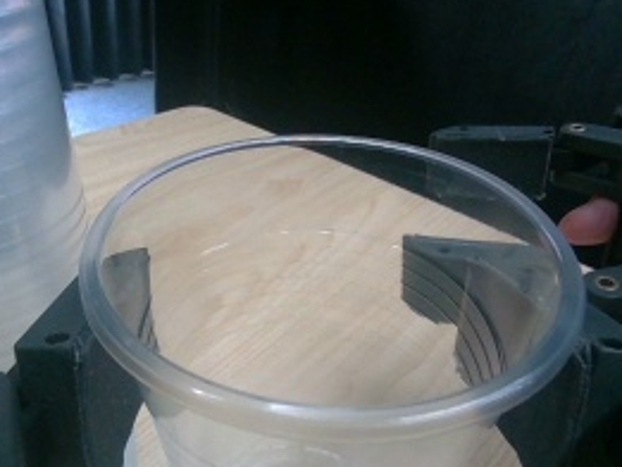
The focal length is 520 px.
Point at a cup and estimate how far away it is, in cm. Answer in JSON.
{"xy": [365, 310], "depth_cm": 15.2}
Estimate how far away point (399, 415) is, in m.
0.06
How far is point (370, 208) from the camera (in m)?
0.13
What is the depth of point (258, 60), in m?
1.39
